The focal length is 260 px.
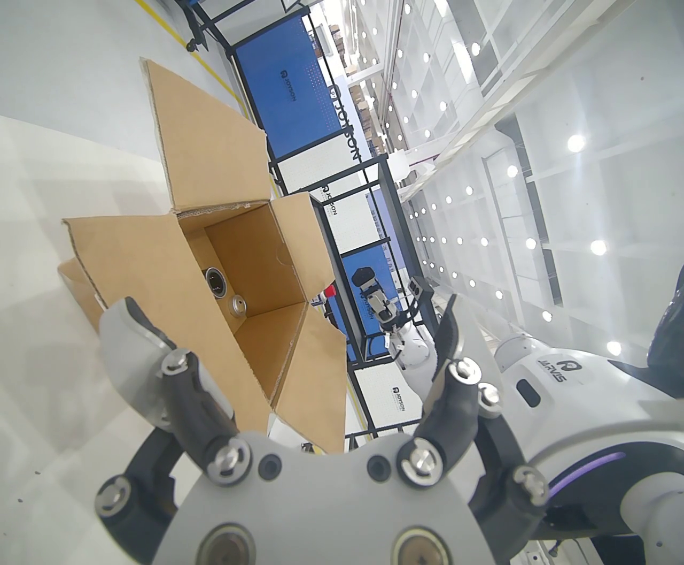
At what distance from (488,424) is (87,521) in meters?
0.356

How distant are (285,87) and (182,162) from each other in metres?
3.349

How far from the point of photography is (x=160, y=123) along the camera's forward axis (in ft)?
0.649

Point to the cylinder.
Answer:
[215,281]

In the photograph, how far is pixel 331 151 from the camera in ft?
9.618

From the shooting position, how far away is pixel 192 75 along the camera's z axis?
1.878 meters

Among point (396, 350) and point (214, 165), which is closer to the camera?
point (214, 165)

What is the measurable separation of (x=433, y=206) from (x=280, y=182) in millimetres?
4547

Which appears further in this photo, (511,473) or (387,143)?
(387,143)

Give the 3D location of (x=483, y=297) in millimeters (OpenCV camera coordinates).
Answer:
(3384, 221, 5435)

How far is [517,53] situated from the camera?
9.154 ft

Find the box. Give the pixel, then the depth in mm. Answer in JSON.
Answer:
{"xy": [215, 161], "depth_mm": 280}

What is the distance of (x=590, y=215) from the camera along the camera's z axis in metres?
3.299

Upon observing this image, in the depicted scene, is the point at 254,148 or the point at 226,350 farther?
the point at 254,148

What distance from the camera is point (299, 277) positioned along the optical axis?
1.821 ft

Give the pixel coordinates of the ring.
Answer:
[236, 307]

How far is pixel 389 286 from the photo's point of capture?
3292 millimetres

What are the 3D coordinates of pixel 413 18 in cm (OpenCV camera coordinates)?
(144.7, -448.3, 396.0)

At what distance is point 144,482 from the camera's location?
0.066m

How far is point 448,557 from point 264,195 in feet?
1.565
